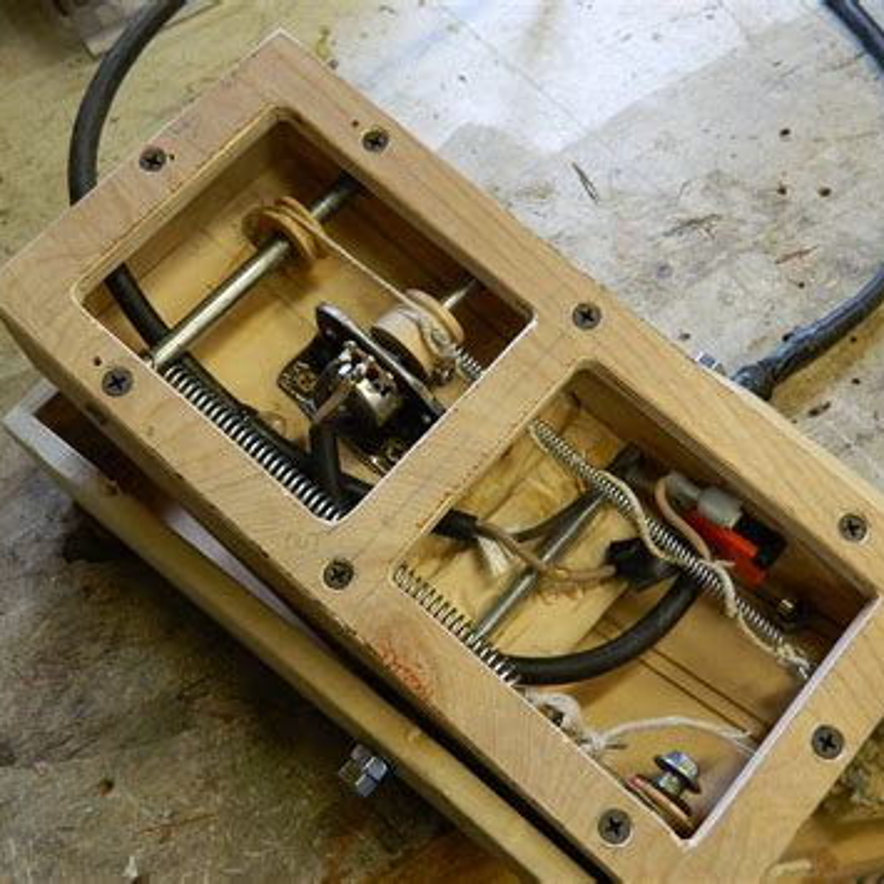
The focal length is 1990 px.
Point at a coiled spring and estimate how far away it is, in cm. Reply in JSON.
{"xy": [656, 531], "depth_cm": 58.6}
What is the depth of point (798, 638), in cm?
60.3
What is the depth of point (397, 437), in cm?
59.9
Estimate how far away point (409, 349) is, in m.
0.58
